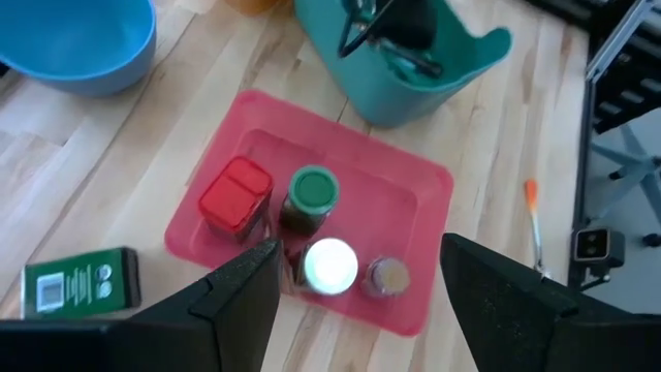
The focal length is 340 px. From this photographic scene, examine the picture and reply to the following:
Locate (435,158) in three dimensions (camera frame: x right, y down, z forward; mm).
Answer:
(139, -42, 456)

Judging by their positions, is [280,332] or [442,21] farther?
[442,21]

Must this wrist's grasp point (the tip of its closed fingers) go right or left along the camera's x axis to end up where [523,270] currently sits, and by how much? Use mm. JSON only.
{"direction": "right", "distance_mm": 35}

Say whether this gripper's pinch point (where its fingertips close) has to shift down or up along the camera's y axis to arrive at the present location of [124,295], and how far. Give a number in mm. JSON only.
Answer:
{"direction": "down", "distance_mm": 77}

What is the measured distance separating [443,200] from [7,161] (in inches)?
18.22

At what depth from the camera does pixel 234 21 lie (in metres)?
0.451

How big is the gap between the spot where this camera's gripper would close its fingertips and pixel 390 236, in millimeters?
305

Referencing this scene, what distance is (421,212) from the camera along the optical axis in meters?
0.418

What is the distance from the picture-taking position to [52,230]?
0.330m

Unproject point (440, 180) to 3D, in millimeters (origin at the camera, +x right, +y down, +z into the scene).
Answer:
(123, -10, 384)

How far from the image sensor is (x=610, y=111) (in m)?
0.733

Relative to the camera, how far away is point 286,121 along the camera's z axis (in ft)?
1.258

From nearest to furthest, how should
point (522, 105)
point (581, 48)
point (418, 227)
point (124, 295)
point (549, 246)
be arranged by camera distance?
1. point (124, 295)
2. point (418, 227)
3. point (549, 246)
4. point (522, 105)
5. point (581, 48)

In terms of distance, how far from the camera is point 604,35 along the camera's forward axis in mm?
595

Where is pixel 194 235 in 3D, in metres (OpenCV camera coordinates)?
(-0.147, 0.049, 0.354)

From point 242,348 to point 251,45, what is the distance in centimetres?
44.6

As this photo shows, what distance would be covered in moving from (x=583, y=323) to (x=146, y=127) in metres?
0.426

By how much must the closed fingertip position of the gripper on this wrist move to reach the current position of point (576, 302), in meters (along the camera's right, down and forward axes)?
(0.036, 0.002, -0.047)

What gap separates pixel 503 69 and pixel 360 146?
0.322 meters

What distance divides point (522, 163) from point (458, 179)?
0.375 ft

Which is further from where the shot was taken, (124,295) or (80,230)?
(80,230)

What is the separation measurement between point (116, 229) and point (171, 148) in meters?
0.105

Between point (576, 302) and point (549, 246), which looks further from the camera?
point (549, 246)

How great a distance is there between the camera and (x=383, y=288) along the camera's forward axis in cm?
33.0

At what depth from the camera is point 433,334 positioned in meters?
0.381

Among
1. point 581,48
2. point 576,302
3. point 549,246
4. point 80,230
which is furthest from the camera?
point 581,48

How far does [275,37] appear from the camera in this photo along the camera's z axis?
1.499ft
